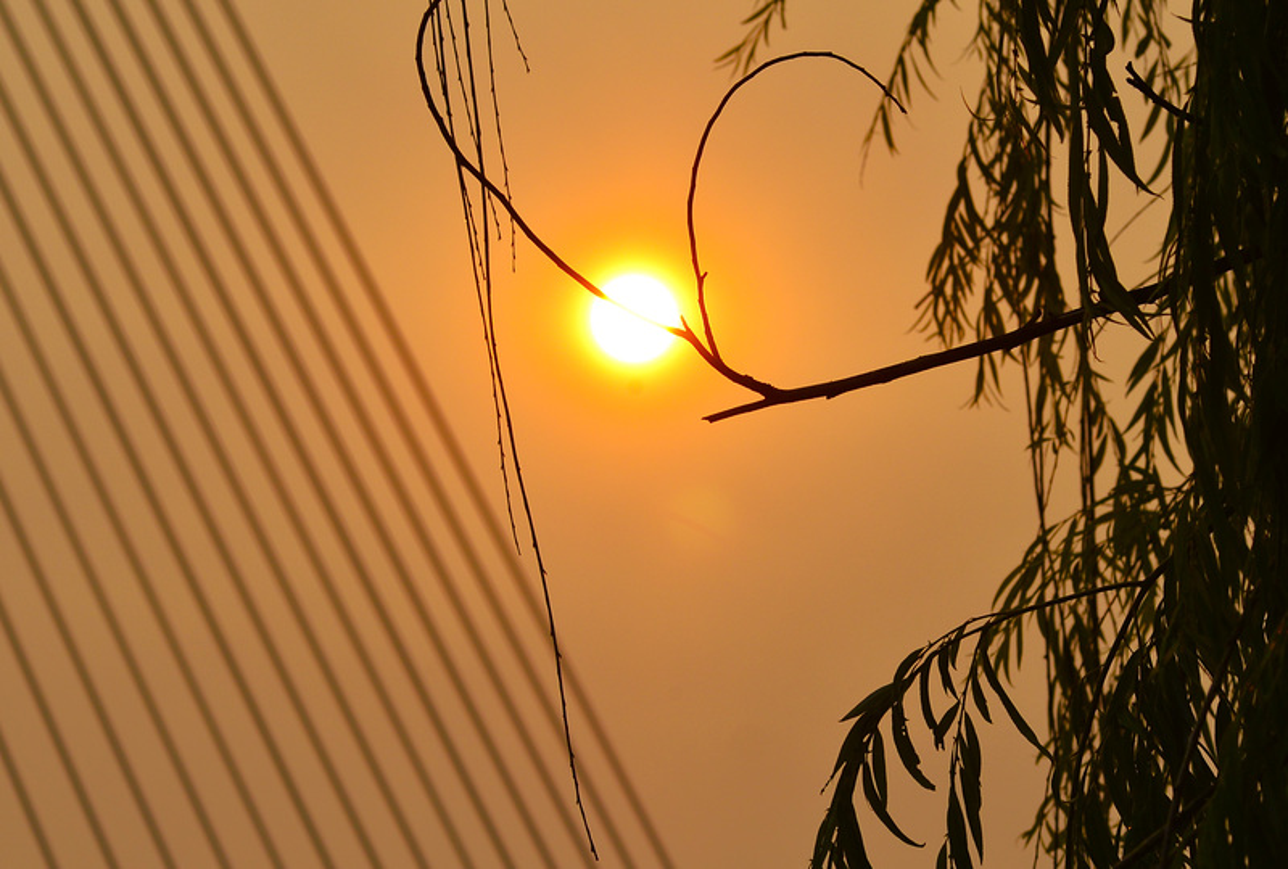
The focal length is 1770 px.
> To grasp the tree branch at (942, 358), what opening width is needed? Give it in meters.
0.01 m
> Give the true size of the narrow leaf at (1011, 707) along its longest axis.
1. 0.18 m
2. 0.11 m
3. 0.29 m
2
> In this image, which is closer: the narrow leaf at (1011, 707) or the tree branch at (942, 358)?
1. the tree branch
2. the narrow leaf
1
